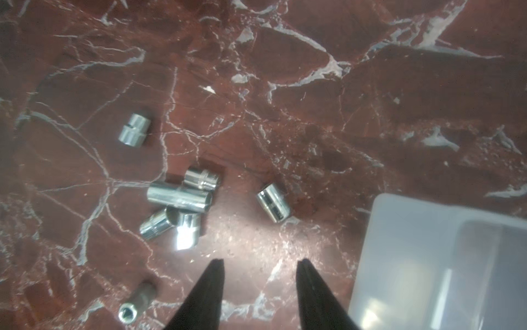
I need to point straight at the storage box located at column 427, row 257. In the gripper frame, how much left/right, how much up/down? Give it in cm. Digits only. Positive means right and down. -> [12.8, 3.5]
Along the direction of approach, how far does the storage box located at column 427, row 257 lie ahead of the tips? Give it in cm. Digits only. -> 3.4
